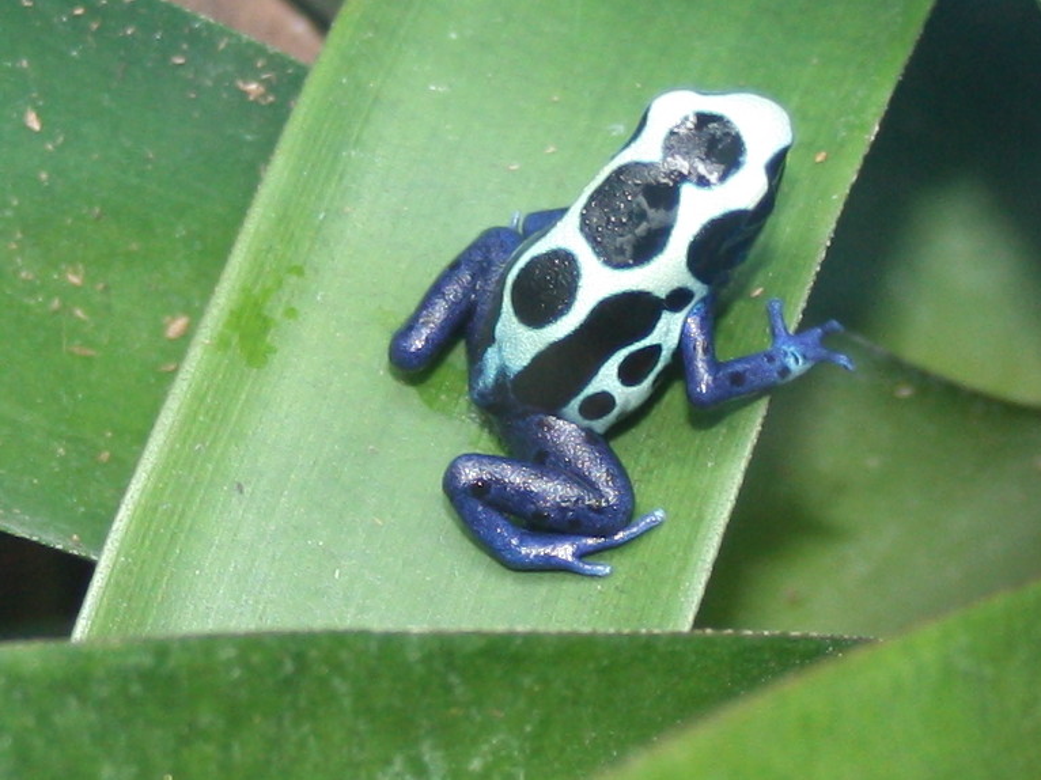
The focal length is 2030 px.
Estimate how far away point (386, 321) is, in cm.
18.8
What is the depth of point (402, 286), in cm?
19.0
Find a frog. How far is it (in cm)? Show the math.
Pixel: (605, 326)
Opposite edges: (474, 538), (756, 94)
Apparent size = √((756 - 474)² + (538 - 94)²) = 526 px
True size ≈ 5.1 cm
Distance = focal length · true size / apparent size = 2030 · 5.1 / 526 = 19.7 cm
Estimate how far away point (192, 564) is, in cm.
17.2
